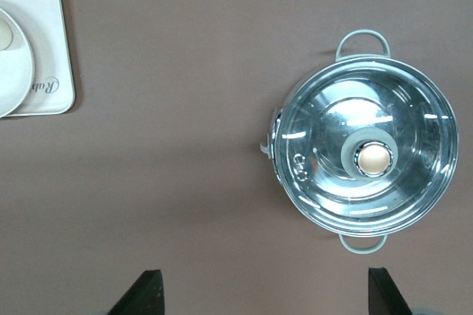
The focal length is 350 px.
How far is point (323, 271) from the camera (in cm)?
62.8
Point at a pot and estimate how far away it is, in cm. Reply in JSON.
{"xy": [361, 147], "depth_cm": 41.1}
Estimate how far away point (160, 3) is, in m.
0.560
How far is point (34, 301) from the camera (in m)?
0.655
